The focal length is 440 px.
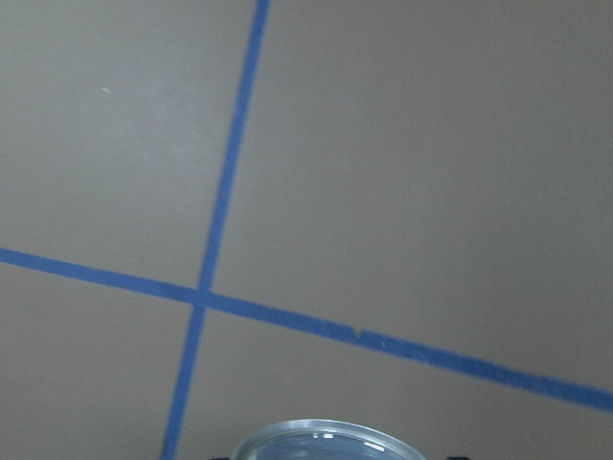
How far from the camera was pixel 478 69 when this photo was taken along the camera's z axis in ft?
0.990

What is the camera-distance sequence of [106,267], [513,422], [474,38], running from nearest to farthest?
[513,422] < [474,38] < [106,267]

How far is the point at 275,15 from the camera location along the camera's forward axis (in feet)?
1.069

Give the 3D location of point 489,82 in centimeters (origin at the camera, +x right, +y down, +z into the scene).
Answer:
(12.4, -10.1, 30.0)

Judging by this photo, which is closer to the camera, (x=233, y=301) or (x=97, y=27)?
(x=233, y=301)

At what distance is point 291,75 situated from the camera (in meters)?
0.321

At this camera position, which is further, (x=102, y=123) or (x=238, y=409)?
(x=102, y=123)

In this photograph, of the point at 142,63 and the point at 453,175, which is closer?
the point at 453,175

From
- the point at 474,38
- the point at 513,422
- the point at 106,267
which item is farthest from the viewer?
the point at 106,267

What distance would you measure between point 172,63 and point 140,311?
18.6 cm

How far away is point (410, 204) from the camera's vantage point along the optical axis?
0.987 feet

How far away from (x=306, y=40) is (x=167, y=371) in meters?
0.256

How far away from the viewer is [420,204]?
300 millimetres

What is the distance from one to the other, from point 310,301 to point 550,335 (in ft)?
0.507

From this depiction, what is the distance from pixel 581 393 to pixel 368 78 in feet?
0.813

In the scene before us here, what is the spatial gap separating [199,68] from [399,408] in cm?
27.9

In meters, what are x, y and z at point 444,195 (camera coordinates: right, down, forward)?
(0.093, -0.025, 0.298)

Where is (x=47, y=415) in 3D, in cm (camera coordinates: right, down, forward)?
(-18.8, 13.3, 32.1)

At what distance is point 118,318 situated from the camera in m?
0.321

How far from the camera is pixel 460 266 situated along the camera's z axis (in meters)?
0.293

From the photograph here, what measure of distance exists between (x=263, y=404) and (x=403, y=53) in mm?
260

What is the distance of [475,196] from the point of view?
0.970ft

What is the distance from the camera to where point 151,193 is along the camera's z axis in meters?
0.329
